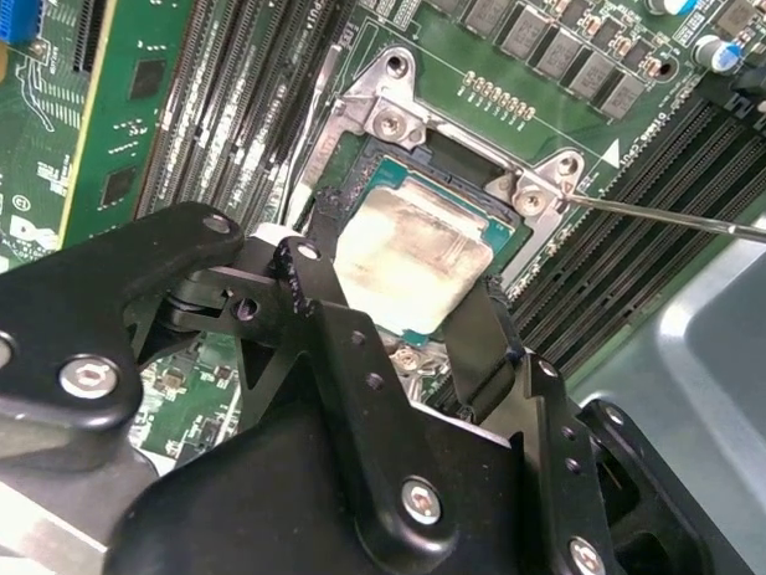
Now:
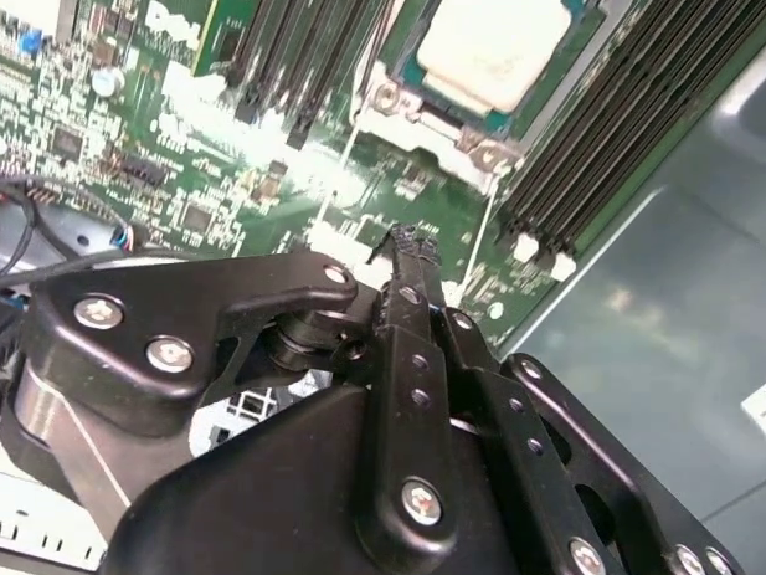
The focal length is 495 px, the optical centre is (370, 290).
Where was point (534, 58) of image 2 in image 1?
[450, 280]
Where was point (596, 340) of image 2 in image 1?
hidden
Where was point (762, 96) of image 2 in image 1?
[710, 318]
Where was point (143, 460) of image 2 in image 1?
on the gripper
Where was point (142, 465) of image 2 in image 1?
on the gripper
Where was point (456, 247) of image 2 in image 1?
hidden
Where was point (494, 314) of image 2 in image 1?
hidden
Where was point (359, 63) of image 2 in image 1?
hidden
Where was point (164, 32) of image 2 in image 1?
[33, 244]
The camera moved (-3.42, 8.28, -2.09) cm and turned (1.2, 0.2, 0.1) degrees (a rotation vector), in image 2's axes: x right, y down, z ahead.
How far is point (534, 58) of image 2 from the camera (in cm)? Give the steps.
Match in image 1: (450, 280)
Lens distortion: small
Without the rotation = (450, 280) rotated by (-1.2, -0.2, -0.1) degrees = (448, 290)
Shift in y = 290 - 58 = 232 px
Pixels from centre = 290 - 290 = 0 px
Depth = (focal length * move down - pixels from centre * move ahead) / shift = (495 * 8.28 - 0 * (-2.09)) / 232 = (4098.6 - 0) / 232 = 4098.6 / 232 = 17.7 cm
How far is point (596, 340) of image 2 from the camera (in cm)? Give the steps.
Match in image 1: hidden, so can't triangulate
Estimated depth ≈ 20.0 cm
